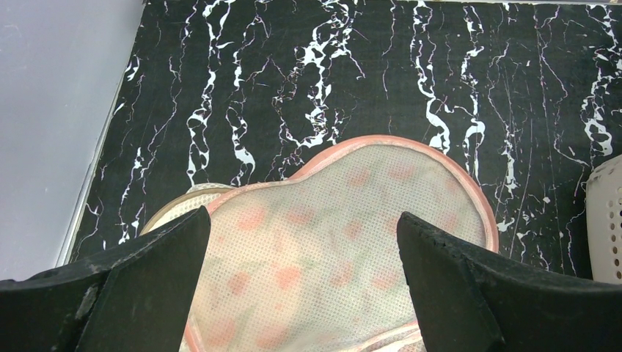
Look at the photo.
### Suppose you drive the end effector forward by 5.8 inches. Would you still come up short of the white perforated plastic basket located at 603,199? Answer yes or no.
no

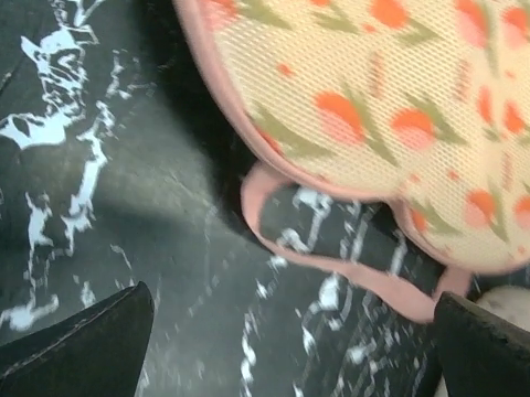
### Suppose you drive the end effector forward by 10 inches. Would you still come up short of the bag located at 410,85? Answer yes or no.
no

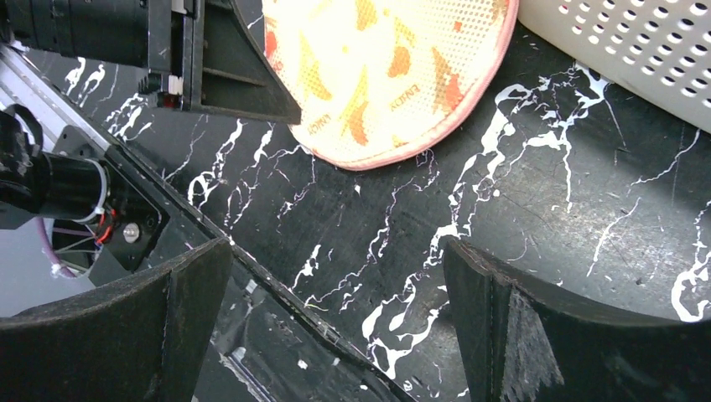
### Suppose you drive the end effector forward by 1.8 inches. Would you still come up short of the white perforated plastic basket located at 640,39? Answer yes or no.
yes

